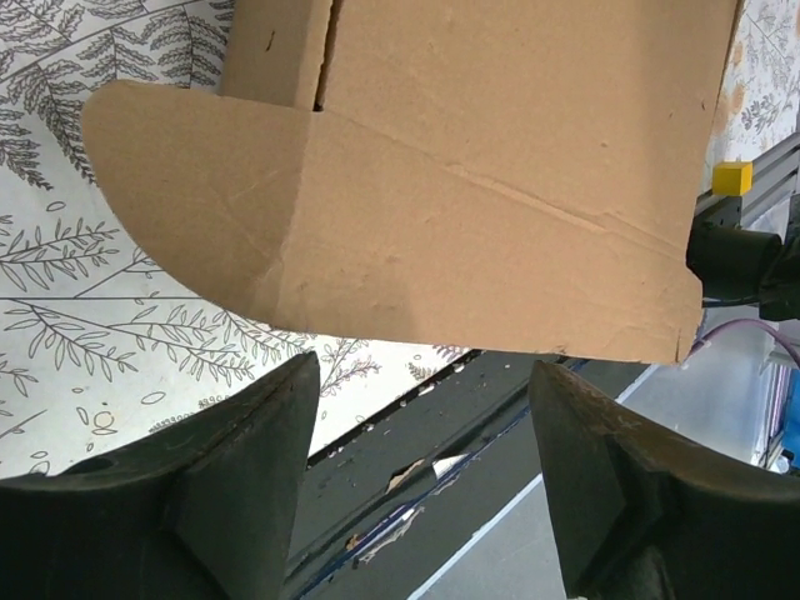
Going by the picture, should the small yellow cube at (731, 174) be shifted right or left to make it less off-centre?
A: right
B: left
B
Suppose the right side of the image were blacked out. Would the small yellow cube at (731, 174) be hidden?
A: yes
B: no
A
